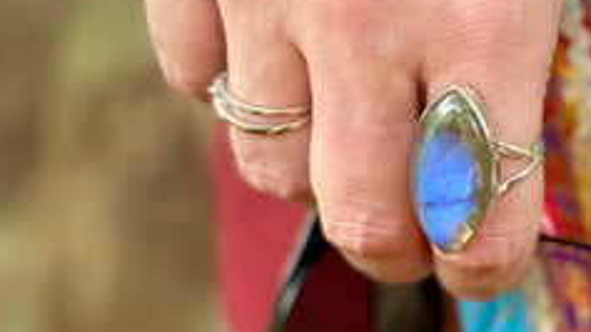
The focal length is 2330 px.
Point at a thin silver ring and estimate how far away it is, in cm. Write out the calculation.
Location: (255, 113)
Opposite edges: (210, 101), (307, 123)
Size in pixels = √((307 - 210)² + (123 - 101)²) = 99 px
Real size ≈ 1.8 cm
Distance from the camera = focal length × real size / size in pixels = 2330 × 1.8 / 99 = 42.4 cm
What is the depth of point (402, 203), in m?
0.409
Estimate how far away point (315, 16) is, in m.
0.396
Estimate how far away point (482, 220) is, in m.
0.402
